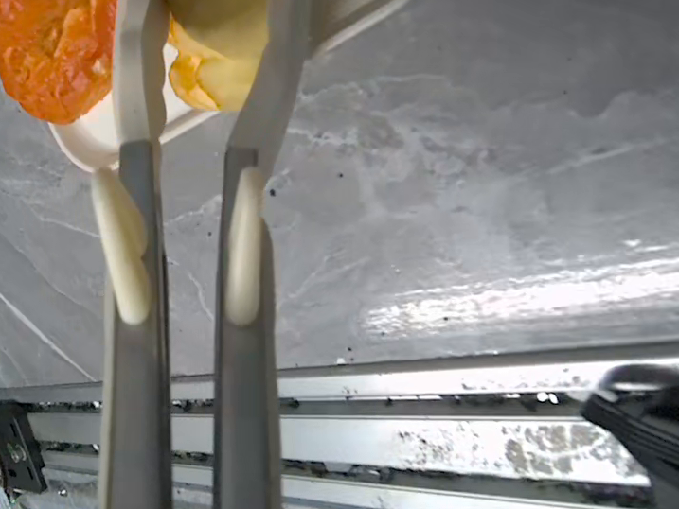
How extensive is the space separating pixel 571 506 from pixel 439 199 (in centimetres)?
10.5

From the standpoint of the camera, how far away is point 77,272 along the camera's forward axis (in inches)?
13.93

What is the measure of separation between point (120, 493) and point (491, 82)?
0.540ft

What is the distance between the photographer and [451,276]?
23.1 cm

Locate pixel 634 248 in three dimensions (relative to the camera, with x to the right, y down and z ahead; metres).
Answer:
(0.077, 0.000, 0.201)

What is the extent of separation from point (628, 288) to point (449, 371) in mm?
62

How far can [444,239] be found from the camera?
22.8 centimetres

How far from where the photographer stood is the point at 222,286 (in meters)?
0.094

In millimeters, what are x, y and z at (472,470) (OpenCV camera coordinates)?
(45, 75, 247)

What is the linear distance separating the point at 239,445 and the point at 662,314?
0.154m

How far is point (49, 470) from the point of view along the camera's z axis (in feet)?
1.443

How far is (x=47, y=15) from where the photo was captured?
0.698 ft

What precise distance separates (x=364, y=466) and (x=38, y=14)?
0.213m

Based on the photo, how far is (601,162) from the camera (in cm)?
19.9

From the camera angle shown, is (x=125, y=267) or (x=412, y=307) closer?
(x=125, y=267)

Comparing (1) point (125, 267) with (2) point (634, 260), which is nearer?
(1) point (125, 267)

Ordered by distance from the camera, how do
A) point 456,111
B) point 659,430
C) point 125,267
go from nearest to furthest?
point 125,267
point 659,430
point 456,111

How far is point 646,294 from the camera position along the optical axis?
203mm

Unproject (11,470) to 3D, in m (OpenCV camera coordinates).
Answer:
(-0.267, 0.167, 0.468)

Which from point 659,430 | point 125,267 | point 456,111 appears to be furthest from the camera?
point 456,111

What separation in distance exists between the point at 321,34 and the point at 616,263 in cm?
11.1

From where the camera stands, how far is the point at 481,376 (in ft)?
0.769

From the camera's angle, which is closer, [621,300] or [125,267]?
[125,267]
